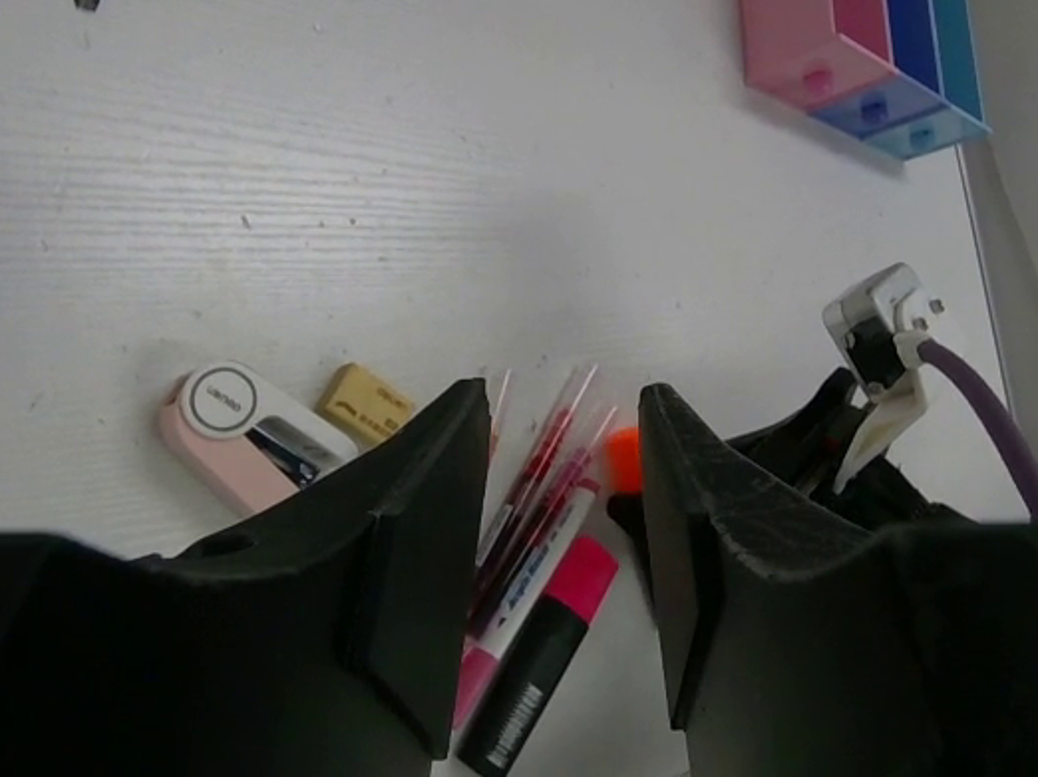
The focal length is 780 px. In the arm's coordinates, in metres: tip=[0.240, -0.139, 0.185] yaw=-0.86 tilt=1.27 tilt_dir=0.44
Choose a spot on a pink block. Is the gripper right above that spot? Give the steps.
Pink block: pixel (251, 430)
Spot straight below the gripper: (277, 458)
Error right in the picture: about -0.009 m
Error up in the picture: about 0.009 m
Picture right, in the arm's axes = (cos(yaw), sin(yaw)) = (cos(-0.86), sin(-0.86)) = (0.652, -0.758)
Picture up, in the arm's axes = (-sin(yaw), cos(yaw)) = (0.758, 0.652)
Move = error right * picture right + error up * picture up = -0.009 * (0.652, -0.758) + 0.009 * (0.758, 0.652) = (0.001, 0.013) m
Target = tip + move = (0.240, -0.139) + (0.001, 0.013) = (0.241, -0.126) m
Distance to move = sqrt(0.001^2 + 0.013^2) = 0.013 m
Lined up (within 0.02 m)? 0.013 < 0.02, so yes
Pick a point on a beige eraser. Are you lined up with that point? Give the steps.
Beige eraser: pixel (370, 400)
Spot straight below the gripper: (277, 458)
Error right in the picture: about 0.036 m
Error up in the picture: about 0.025 m
Picture right, in the arm's axes = (cos(yaw), sin(yaw)) = (cos(-0.86), sin(-0.86)) = (0.652, -0.758)
Picture up, in the arm's axes = (-sin(yaw), cos(yaw)) = (0.758, 0.652)
Move = error right * picture right + error up * picture up = 0.036 * (0.652, -0.758) + 0.025 * (0.758, 0.652) = (0.042, -0.011) m
Target = tip + move = (0.240, -0.139) + (0.042, -0.011) = (0.282, -0.150) m
Distance to move = sqrt(0.042^2 + (-0.011)^2) = 0.043 m
Lined up (within 0.02 m)? 0.043 >= 0.02, so no
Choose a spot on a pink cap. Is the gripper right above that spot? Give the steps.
Pink cap: pixel (581, 579)
Spot straight below the gripper: (277, 458)
Error right in the picture: about 0.143 m
Error up in the picture: about -0.045 m
Picture right, in the arm's axes = (cos(yaw), sin(yaw)) = (cos(-0.86), sin(-0.86)) = (0.652, -0.758)
Picture up, in the arm's axes = (-sin(yaw), cos(yaw)) = (0.758, 0.652)
Move = error right * picture right + error up * picture up = 0.143 * (0.652, -0.758) + (-0.045) * (0.758, 0.652) = (0.059, -0.138) m
Target = tip + move = (0.240, -0.139) + (0.059, -0.138) = (0.299, -0.277) m
Distance to move = sqrt(0.059^2 + (-0.138)^2) = 0.150 m
Lined up (within 0.02 m)? 0.150 >= 0.02, so no
